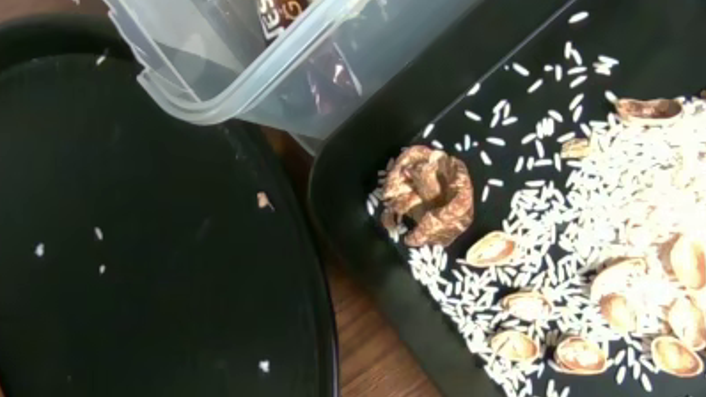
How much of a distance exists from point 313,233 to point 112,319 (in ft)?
0.42

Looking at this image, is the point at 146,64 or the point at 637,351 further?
the point at 637,351

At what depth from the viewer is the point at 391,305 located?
9.12 inches

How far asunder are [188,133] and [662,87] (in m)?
0.21

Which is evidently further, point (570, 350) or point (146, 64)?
point (570, 350)

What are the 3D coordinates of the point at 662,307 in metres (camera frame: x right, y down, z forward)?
(0.116, 0.041, 0.215)

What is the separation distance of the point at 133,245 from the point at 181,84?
15.0cm

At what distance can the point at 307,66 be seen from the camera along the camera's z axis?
188 mm

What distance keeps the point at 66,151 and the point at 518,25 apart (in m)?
0.25

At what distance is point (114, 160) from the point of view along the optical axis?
0.31 metres

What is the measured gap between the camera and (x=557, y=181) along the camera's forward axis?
9.09 inches

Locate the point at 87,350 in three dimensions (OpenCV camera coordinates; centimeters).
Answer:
(-14.6, 8.4, 30.8)

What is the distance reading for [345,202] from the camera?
24.6 cm

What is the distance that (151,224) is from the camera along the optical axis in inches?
11.75

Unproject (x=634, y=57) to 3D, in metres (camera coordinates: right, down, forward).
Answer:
(0.107, -0.054, 0.225)

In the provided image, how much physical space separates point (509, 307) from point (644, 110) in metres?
0.09

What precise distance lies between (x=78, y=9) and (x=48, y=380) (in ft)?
0.70

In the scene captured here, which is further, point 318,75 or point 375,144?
point 375,144

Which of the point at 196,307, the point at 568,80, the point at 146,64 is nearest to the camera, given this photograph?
the point at 146,64

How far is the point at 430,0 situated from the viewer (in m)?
0.24

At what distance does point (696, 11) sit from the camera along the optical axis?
22.0cm

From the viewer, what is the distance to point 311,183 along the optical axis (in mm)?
223

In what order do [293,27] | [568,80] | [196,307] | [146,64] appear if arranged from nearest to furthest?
[293,27] → [146,64] → [568,80] → [196,307]
